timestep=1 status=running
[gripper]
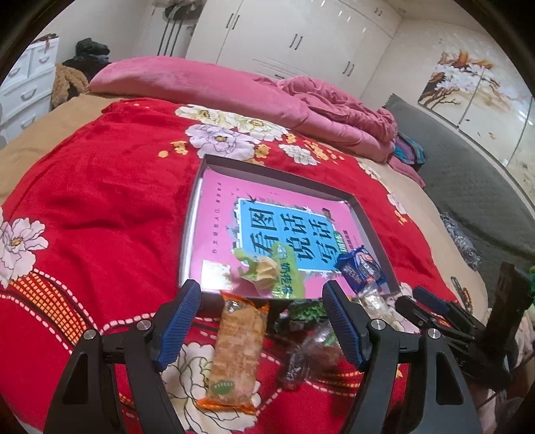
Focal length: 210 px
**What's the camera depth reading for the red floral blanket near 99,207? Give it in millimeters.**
Approx. 195 mm.

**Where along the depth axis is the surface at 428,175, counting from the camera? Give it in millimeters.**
Approx. 1226 mm.

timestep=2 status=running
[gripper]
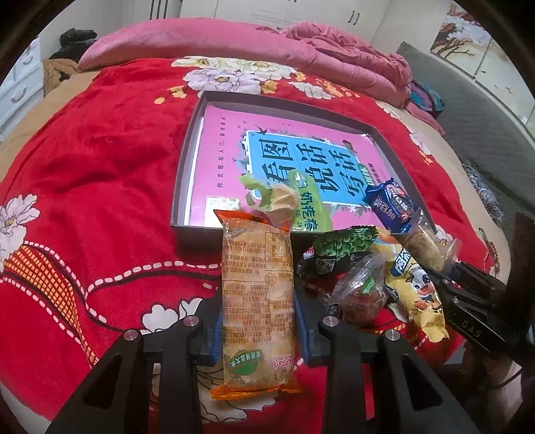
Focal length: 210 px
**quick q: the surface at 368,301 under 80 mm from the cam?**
Nope.

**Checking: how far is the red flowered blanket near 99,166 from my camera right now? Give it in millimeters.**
Approx. 167 mm.

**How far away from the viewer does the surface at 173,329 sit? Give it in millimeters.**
Approx. 71 mm.

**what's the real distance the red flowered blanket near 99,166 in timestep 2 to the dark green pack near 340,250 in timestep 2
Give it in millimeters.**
Approx. 247 mm.

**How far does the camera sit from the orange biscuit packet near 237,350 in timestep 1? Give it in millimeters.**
Approx. 136 mm.

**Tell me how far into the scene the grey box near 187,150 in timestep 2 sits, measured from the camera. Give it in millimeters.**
Approx. 179 mm.

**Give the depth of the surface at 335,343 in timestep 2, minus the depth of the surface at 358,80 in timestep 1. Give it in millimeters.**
-2042 mm.

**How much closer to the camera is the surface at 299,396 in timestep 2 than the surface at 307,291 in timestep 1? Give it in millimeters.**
127 mm.

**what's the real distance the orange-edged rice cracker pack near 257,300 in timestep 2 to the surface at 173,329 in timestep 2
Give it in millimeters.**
Approx. 41 mm.

